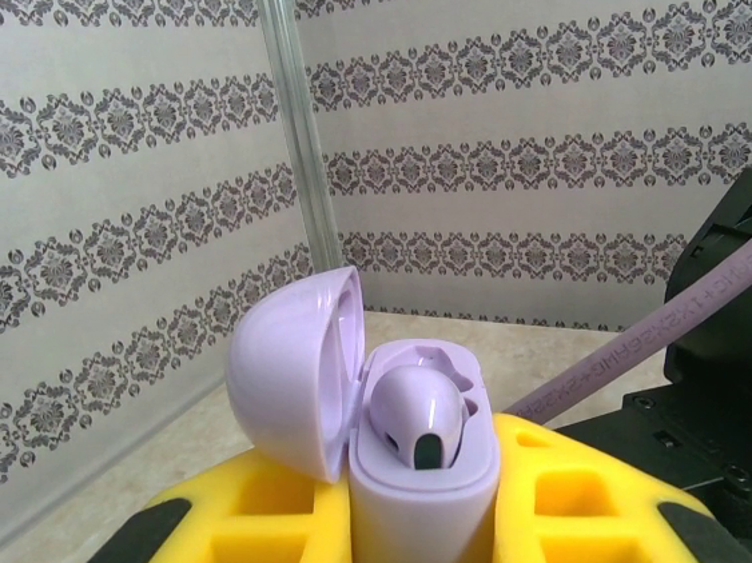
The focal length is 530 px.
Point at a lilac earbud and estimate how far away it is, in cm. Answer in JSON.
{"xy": [417, 408], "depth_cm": 6.5}
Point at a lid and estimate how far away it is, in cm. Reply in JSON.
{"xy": [298, 346], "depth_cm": 6.6}
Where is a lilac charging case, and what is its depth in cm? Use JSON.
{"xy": [301, 379], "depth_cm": 6.3}
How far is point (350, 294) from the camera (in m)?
0.090
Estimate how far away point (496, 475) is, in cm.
6.5
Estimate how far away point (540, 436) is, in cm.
7.8
